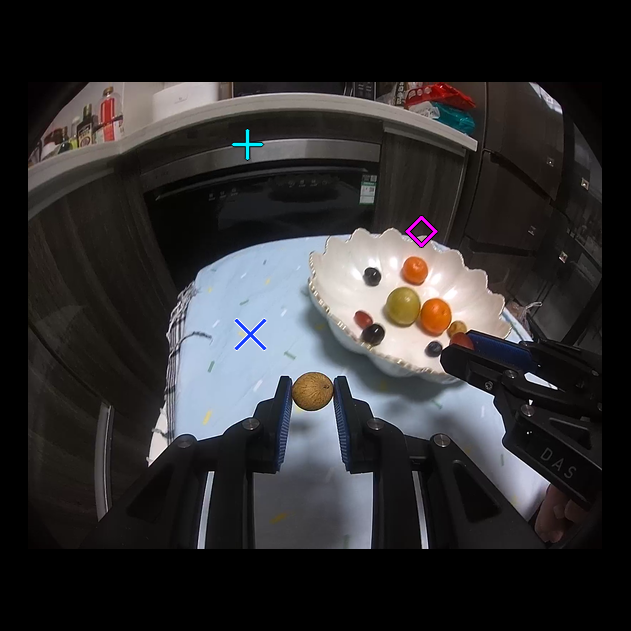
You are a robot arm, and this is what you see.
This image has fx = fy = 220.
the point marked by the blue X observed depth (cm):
27
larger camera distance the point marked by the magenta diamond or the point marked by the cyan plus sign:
point marked by the magenta diamond
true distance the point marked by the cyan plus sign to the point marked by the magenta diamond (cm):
57
